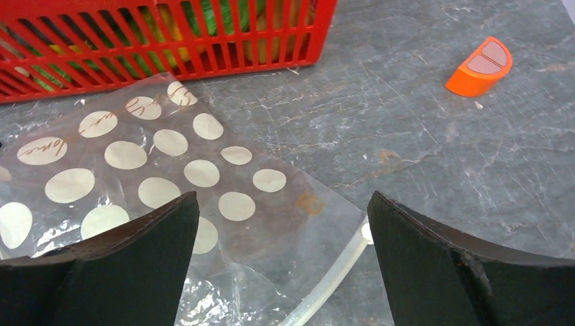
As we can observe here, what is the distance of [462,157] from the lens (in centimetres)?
29.1

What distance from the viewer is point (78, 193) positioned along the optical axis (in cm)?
19.7

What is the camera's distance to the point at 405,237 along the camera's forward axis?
0.102 metres

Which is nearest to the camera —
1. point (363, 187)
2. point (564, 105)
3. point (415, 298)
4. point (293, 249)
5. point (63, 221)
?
point (415, 298)

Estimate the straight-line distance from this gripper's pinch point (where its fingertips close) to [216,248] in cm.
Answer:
9.2

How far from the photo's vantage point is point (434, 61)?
13.40 inches

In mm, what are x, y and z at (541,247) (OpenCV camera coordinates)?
(225, 73, 256)

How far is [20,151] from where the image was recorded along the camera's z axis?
0.210 metres

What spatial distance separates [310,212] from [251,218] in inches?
2.27

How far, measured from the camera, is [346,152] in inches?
11.58

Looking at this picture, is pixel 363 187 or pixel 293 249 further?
pixel 363 187

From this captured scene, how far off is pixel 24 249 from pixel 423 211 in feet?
0.999

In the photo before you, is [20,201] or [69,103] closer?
[20,201]

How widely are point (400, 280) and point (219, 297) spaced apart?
0.523ft

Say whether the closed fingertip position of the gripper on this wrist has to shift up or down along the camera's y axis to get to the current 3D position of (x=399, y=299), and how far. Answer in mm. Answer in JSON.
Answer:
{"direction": "down", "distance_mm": 33}

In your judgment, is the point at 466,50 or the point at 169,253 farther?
the point at 466,50

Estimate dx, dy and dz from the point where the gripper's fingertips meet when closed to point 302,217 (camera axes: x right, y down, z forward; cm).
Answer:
(1.6, 3.2, 11.7)

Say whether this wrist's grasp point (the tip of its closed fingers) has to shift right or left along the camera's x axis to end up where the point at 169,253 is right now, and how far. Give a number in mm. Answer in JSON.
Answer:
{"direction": "left", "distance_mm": 43}

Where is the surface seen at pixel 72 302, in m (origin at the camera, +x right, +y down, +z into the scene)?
(-0.045, 0.029, 0.061)

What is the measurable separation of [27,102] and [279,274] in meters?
0.331

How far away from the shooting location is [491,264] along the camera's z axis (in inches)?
2.38

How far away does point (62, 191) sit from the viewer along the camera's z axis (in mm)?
196

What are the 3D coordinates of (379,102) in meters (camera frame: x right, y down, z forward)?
(0.101, -0.067, 0.318)

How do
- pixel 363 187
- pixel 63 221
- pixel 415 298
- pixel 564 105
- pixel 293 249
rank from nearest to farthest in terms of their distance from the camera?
pixel 415 298 → pixel 63 221 → pixel 293 249 → pixel 363 187 → pixel 564 105

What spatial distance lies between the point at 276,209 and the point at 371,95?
0.164m

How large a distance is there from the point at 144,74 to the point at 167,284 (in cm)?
25.4

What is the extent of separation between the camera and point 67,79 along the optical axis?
0.293m
